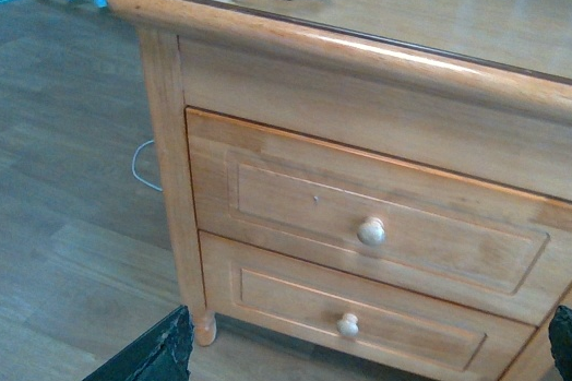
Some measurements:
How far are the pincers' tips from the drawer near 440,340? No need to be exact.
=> 42cm.
